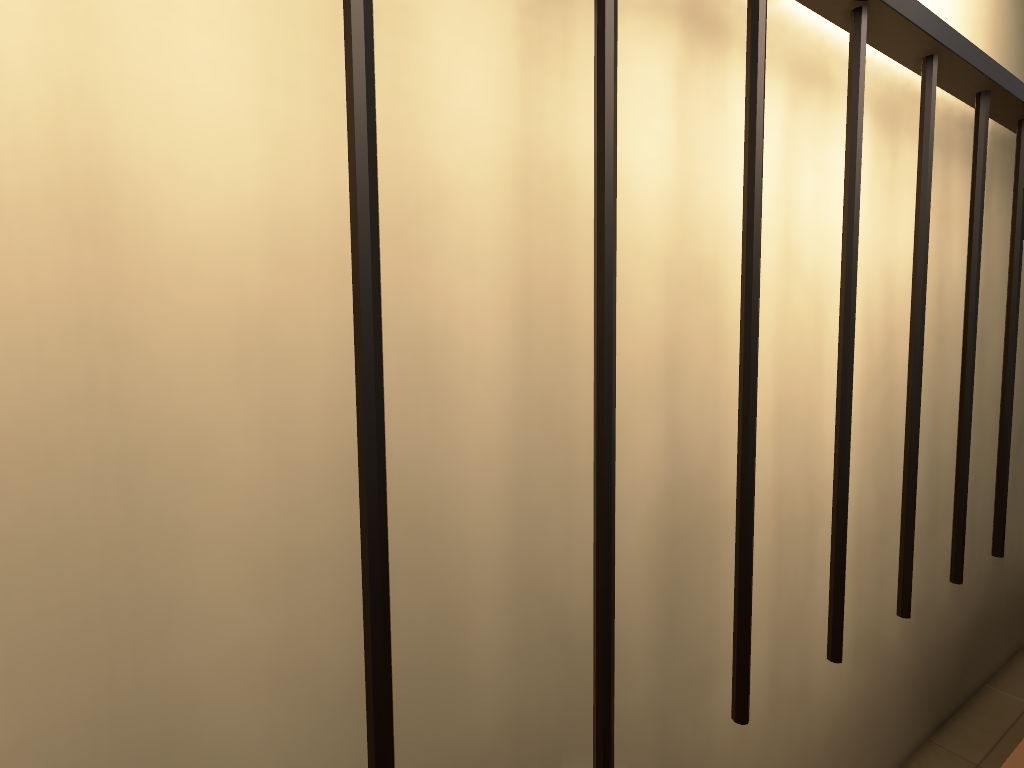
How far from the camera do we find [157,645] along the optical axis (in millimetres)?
442

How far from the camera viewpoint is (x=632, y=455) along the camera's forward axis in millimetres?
728

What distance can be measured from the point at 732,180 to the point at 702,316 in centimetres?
21.4

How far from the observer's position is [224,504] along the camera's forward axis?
46.3 centimetres

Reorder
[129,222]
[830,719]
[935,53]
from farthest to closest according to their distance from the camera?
[830,719]
[935,53]
[129,222]

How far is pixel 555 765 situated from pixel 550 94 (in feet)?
2.70

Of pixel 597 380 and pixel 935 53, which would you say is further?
pixel 935 53

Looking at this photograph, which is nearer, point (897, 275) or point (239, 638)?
point (239, 638)

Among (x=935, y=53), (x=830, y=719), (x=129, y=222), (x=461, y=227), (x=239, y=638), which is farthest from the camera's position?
(x=830, y=719)

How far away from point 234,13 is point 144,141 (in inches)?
5.27

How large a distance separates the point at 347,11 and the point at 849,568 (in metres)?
1.24

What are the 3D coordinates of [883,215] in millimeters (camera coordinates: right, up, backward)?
(741, 336, -1072)

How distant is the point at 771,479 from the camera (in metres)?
0.91

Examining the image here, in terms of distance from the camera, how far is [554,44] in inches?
24.39

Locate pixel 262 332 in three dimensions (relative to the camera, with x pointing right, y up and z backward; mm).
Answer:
(-219, 45, -471)

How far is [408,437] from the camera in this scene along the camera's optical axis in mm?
551

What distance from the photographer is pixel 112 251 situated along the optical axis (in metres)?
0.41

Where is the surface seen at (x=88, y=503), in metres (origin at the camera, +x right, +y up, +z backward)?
(-0.325, -0.092, -0.412)

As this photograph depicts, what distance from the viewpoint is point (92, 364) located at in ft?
1.34

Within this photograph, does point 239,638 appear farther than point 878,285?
No

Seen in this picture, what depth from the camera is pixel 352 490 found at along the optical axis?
52.2cm

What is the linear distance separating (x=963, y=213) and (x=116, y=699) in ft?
5.80

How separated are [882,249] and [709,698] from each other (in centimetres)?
90.9
